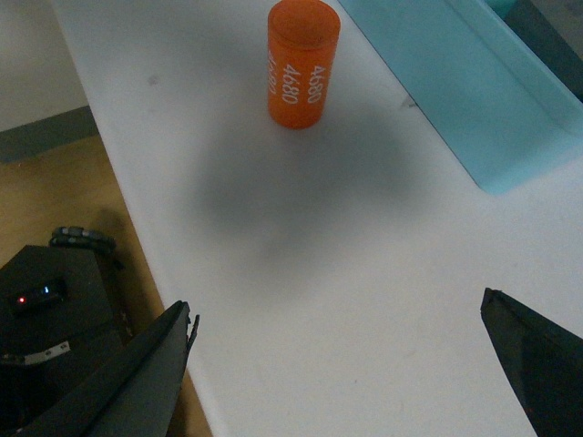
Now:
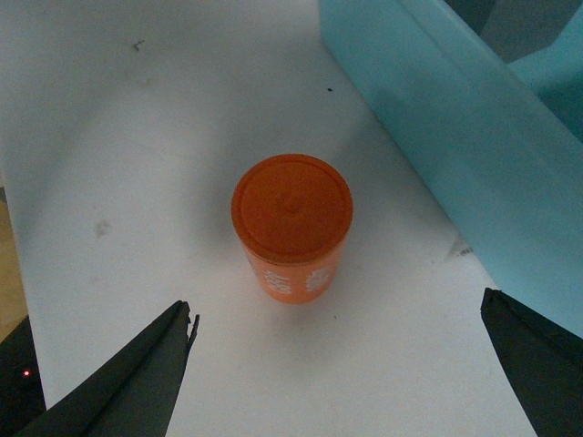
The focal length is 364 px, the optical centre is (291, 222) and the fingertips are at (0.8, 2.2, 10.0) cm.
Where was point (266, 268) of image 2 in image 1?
[287, 60]
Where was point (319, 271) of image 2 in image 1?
[318, 72]
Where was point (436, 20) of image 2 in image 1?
out of view
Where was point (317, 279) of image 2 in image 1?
[315, 86]
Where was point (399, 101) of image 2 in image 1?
out of view
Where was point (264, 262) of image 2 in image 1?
[287, 50]
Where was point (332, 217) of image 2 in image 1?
[328, 27]
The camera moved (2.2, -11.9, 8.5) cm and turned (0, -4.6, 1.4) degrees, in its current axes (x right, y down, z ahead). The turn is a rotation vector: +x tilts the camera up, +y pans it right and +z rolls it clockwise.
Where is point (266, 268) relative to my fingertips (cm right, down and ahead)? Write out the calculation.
Same point in image 1: (287, 60)
Lens distortion: small
With the camera's turn undone = (287, 60) rotated by (0, 4.6, -1.4) degrees = (312, 59)
Parallax in y = 59 - 268 = -209 px
Pixels from centre = 59 - 222 = -163 px
Depth = (focal length * move down - pixels from centre * move ahead) / parallax = (364 * (-11.9) - (-163) * 8.5) / (-209) = (-4331.6 - (-1385.5)) / (-209) = -2946.1 / (-209) = 14.1 cm
Right of the camera = (x - centre x) * depth / focal length = (266 - 291) * 14.1 / 364 = -1.0 cm
Down from the camera = (y - centre y) * depth / focal length = (268 - 222) * 14.1 / 364 = 1.8 cm
From the fingertips = (right, down, depth) - fingertips = (-1.0, 1.8, 14.1) - (0.8, 2.2, 10.0) = (-1.8, -0.4, 4.1) cm
Between the fingers? no
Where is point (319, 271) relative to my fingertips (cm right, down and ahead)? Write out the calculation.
Same point in image 1: (318, 72)
Lens distortion: small
With the camera's turn undone = (318, 72) rotated by (0, 4.6, -1.4) degrees = (344, 70)
Parallax in y = 70 - 271 = -201 px
Pixels from centre = 70 - 222 = -152 px
Depth = (focal length * move down - pixels from centre * move ahead) / parallax = (364 * (-11.9) - (-152) * 8.5) / (-201) = (-4331.6 - (-1292)) / (-201) = -3039.6 / (-201) = 15.1 cm
Right of the camera = (x - centre x) * depth / focal length = (319 - 291) * 15.1 / 364 = 1.2 cm
Down from the camera = (y - centre y) * depth / focal length = (271 - 222) * 15.1 / 364 = 2.0 cm
From the fingertips = (right, down, depth) - fingertips = (1.2, 2.0, 15.1) - (0.8, 2.2, 10.0) = (0.4, -0.2, 5.1) cm
Between the fingers? no
